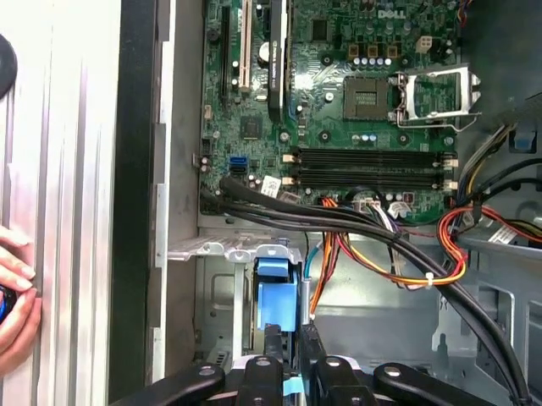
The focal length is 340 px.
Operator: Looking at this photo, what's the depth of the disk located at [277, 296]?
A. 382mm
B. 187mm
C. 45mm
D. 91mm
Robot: B
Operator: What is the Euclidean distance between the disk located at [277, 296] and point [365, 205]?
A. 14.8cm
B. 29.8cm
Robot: A
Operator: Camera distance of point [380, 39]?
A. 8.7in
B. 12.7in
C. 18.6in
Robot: B
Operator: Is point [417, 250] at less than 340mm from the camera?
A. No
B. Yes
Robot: B
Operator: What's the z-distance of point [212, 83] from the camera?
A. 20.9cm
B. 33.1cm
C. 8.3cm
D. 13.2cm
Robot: B
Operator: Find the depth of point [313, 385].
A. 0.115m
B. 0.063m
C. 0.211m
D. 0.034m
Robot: A
